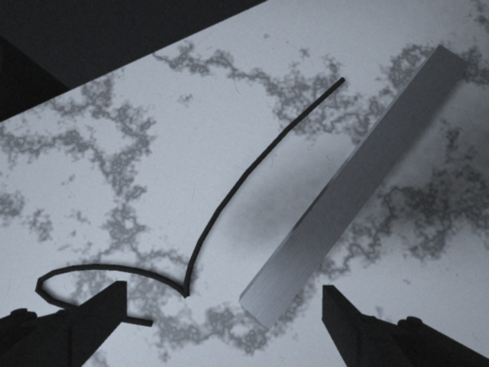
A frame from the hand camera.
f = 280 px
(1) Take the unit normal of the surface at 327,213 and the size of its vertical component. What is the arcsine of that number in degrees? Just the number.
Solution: 90
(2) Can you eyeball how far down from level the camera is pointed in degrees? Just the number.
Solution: 80
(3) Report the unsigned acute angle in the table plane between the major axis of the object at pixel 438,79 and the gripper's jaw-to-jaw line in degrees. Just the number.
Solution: 52
